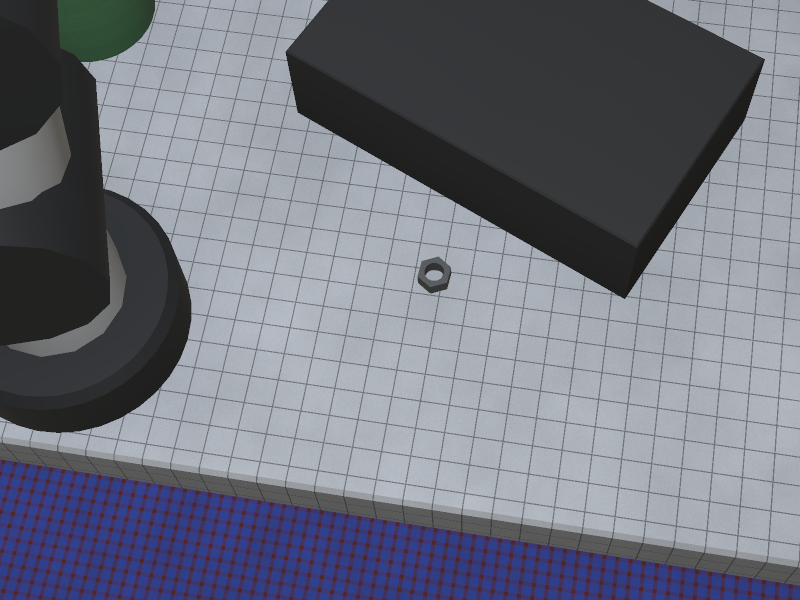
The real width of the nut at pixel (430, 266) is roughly 0.5 inches.
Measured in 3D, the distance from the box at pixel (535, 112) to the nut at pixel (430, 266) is 3.1 inches.
